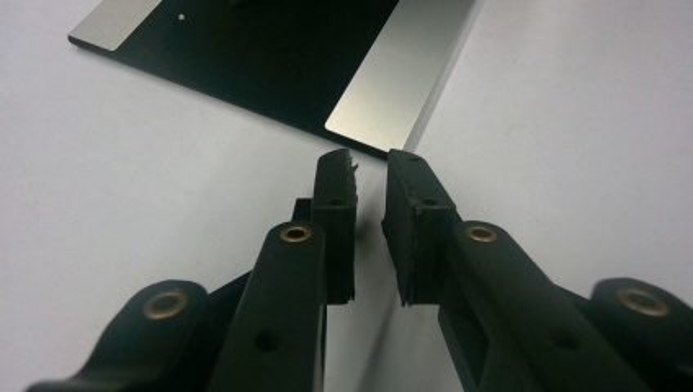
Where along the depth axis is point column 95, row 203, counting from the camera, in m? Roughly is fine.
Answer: about 0.13 metres
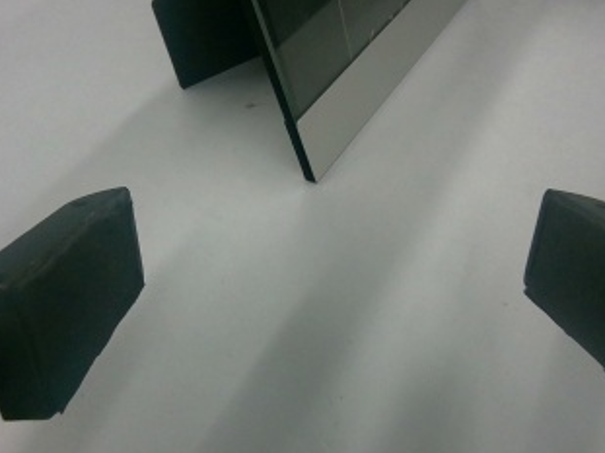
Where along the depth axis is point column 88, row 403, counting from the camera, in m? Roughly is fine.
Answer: about 0.12 metres
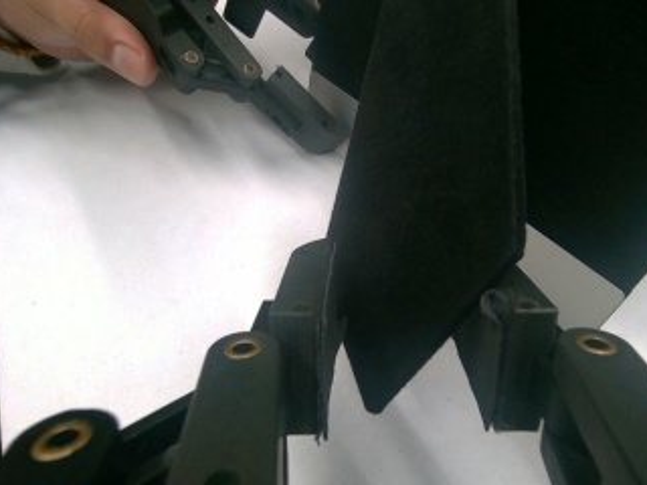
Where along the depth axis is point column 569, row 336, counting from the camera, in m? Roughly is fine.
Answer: about 0.07 metres
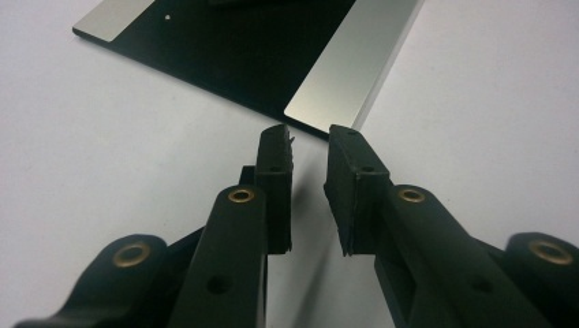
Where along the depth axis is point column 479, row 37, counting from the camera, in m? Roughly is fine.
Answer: about 0.15 metres
